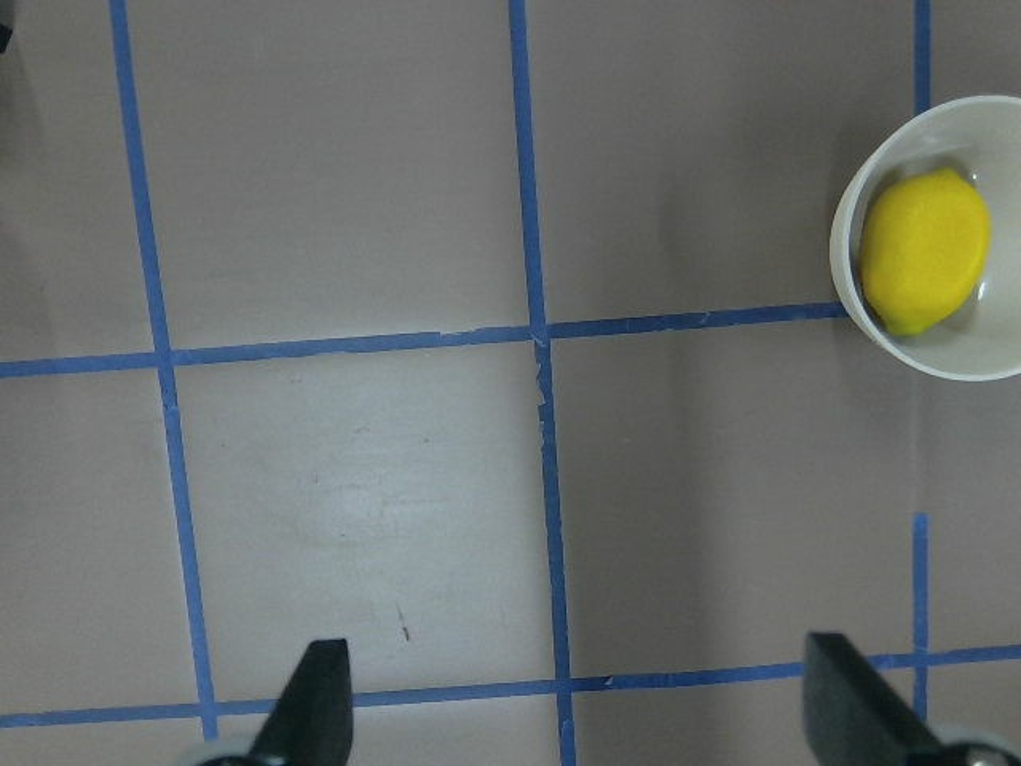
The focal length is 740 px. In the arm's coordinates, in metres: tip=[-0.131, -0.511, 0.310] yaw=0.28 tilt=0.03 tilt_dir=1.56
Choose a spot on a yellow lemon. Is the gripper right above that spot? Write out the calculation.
Yellow lemon: pixel (927, 224)
Going straight down, the gripper lands at: (533, 434)
Error right in the picture ≈ 0.216 m
Error up in the picture ≈ 0.121 m
Picture right, in the arm's axes = (cos(yaw), sin(yaw)) = (cos(0.28), sin(0.28)) = (0.961, 0.276)
Picture up, in the arm's axes = (-sin(yaw), cos(yaw)) = (-0.276, 0.961)
Move = error right × picture right + error up × picture up = 0.216 × (0.961, 0.276) + 0.121 × (-0.276, 0.961) = (0.174, 0.176) m
Goal = tip + move = (-0.131, -0.511) + (0.174, 0.176) = (0.043, -0.335) m
Length of the move = √(0.174² + 0.176²) = 0.247 m
Lined up (within 0.02 m)? 0.247 ≥ 0.02, so no
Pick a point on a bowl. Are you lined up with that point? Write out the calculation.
Bowl: pixel (969, 136)
Going straight down, the gripper lands at: (533, 434)
Error right in the picture ≈ 0.249 m
Error up in the picture ≈ 0.173 m
Picture right, in the arm's axes = (cos(yaw), sin(yaw)) = (cos(0.28), sin(0.28)) = (0.961, 0.276)
Picture up, in the arm's axes = (-sin(yaw), cos(yaw)) = (-0.276, 0.961)
Move = error right × picture right + error up × picture up = 0.249 × (0.961, 0.276) + 0.173 × (-0.276, 0.961) = (0.192, 0.235) m
Goal = tip + move = (-0.131, -0.511) + (0.192, 0.235) = (0.061, -0.276) m
Length of the move = √(0.192² + 0.235²) = 0.303 m
Lined up (within 0.02 m)? 0.303 ≥ 0.02, so no
